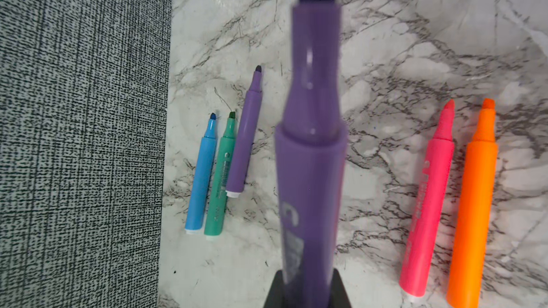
* **jaw tip to the pink pen at (426, 213) distance:** 93 millimetres
* **L/R of the teal pen at (220, 178) w.r.t. gripper:** Left
* **forward reach from fingertips to the teal pen at (220, 178):** 128 millimetres
